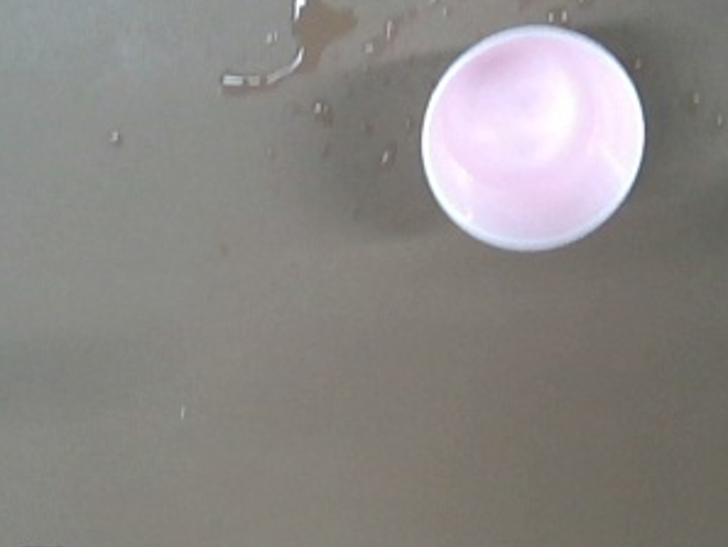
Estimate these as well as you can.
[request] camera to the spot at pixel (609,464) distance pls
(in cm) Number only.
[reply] 46
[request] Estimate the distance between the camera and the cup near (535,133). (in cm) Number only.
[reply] 37
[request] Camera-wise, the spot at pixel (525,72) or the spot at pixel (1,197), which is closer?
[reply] spot at pixel (525,72)
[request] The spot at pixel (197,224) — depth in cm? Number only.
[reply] 43
